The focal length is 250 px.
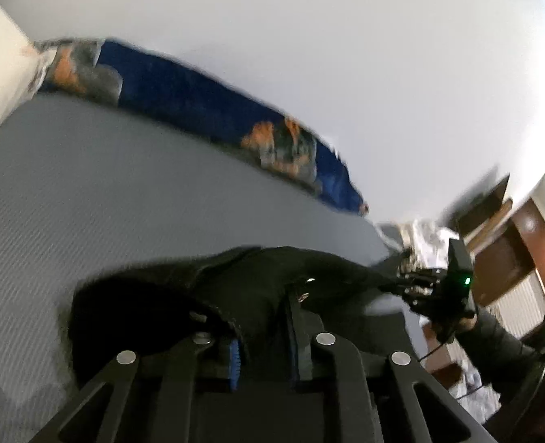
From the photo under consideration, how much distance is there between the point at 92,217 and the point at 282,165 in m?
0.429

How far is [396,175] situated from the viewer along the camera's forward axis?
917mm

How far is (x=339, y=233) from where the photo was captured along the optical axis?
687 mm

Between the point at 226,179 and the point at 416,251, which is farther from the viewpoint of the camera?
the point at 416,251

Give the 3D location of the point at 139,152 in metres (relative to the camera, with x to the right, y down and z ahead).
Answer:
(-0.196, -0.103, 0.321)

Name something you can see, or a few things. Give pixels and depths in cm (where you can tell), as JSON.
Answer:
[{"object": "black pants", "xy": [220, 288]}, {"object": "white wall", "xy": [342, 53], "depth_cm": 46.6}]

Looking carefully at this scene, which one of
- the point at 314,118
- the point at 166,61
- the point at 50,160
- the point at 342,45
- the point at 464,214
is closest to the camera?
the point at 50,160

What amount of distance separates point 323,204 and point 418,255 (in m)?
0.874

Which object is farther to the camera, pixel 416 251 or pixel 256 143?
pixel 416 251

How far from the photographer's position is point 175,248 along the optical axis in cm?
28.2

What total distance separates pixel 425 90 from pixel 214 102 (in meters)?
0.637

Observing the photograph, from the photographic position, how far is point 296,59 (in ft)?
1.520

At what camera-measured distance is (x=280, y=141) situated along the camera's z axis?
1.723 feet

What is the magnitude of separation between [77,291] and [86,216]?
0.085 m

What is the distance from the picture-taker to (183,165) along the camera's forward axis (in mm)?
377

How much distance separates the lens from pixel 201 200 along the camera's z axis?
1.191ft

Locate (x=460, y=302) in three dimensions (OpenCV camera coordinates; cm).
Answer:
(29.4, 12.4, 29.0)

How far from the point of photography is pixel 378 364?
6.5 cm
